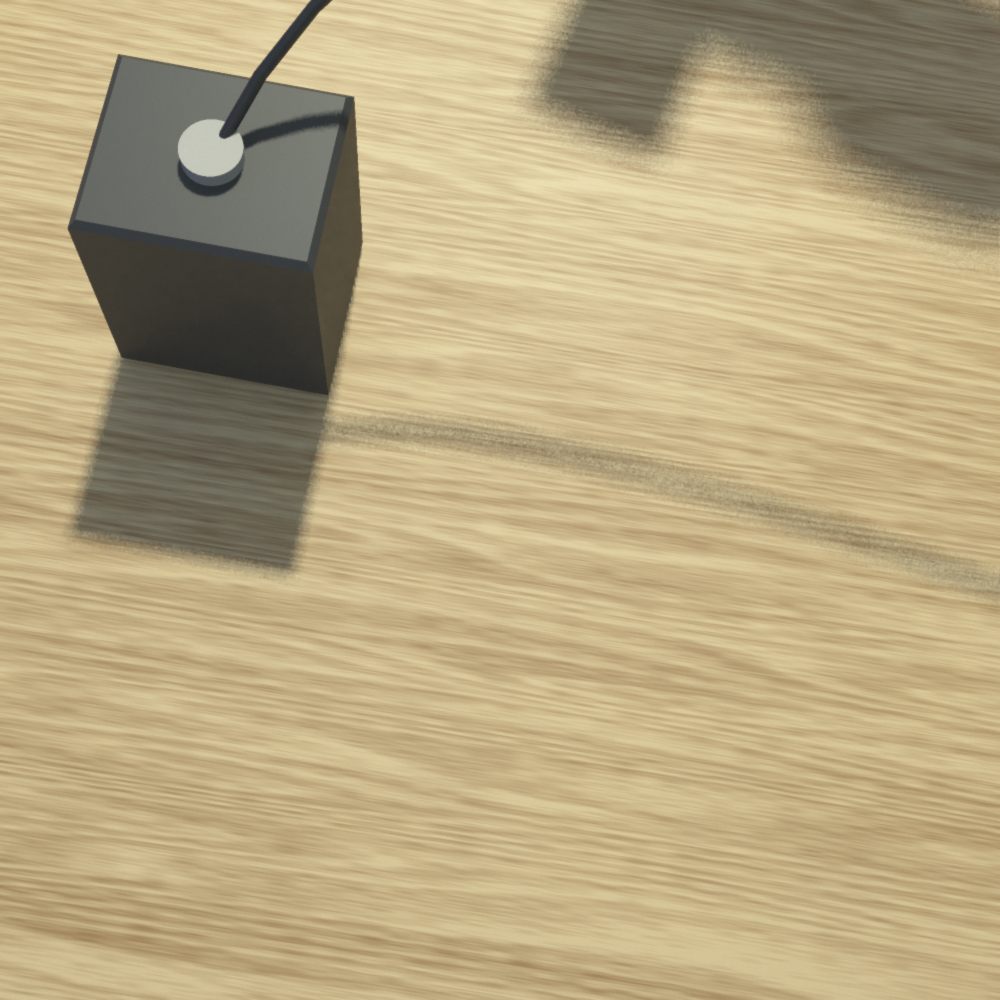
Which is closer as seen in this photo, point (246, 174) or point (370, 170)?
point (246, 174)

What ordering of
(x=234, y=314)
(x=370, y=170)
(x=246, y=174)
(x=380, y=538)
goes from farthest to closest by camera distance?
(x=370, y=170), (x=380, y=538), (x=234, y=314), (x=246, y=174)

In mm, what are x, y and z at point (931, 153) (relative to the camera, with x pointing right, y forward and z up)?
(147, 555, 118)

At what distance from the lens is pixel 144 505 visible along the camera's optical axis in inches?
19.72

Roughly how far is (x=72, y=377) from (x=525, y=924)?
218 mm

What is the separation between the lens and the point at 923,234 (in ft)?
1.787

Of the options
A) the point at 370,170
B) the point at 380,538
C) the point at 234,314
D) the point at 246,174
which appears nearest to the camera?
the point at 246,174

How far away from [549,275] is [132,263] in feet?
0.478

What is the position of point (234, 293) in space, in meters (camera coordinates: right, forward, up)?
(-0.074, 0.453, 0.057)

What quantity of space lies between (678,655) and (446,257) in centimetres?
15.0

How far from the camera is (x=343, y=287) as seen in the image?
0.502 metres

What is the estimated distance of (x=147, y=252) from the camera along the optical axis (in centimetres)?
43.7

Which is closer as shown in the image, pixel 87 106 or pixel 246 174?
pixel 246 174

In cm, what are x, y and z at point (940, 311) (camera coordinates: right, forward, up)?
(14.5, 53.6, 6.2)

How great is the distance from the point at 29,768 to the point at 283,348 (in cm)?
14.3

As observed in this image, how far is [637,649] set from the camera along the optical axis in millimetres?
495

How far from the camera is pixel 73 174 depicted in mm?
535

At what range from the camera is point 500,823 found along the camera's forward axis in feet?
1.562

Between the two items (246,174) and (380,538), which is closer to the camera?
(246,174)

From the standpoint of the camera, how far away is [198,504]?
502mm

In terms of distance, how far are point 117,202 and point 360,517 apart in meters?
0.124

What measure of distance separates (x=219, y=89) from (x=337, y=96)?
3.2 cm

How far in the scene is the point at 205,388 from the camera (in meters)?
0.514
